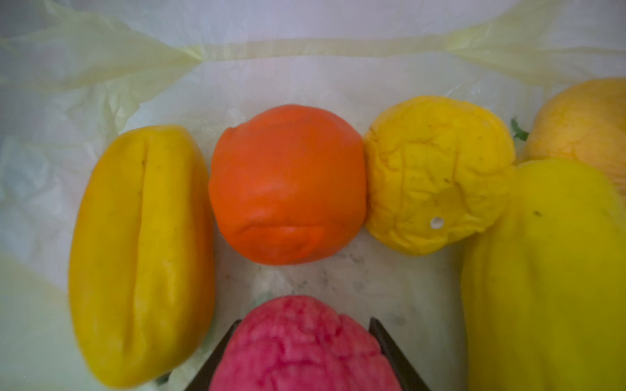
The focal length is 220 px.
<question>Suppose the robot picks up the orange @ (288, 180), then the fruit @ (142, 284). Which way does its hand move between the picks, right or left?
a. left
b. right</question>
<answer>a</answer>
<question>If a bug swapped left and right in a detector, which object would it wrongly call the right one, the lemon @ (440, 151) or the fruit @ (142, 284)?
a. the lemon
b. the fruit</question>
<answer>b</answer>
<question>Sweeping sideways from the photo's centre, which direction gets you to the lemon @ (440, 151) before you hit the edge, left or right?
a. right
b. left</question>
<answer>a</answer>
